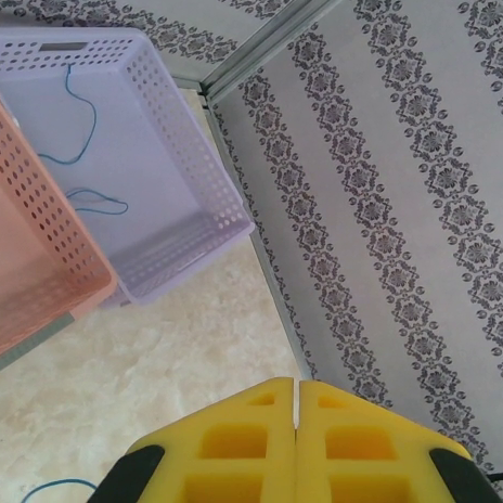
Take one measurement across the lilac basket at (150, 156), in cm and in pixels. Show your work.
True size ≈ 34.1 cm
Edges: (52, 28), (188, 275)
Size in the image = √((188 − 52)² + (275 − 28)²) = 282 px
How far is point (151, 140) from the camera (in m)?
0.668
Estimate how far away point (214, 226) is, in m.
0.693
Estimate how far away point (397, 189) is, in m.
0.685
